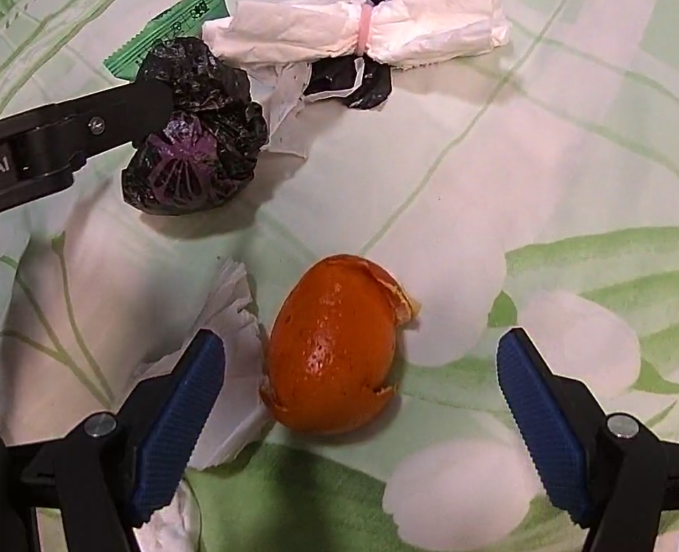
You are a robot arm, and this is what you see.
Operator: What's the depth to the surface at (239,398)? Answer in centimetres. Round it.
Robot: about 15 centimetres
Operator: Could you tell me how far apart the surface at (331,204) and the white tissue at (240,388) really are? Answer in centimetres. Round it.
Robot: about 9 centimetres
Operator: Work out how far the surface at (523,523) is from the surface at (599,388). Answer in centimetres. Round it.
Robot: about 5 centimetres
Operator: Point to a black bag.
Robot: (199,152)
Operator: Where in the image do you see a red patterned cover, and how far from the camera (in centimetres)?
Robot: not found
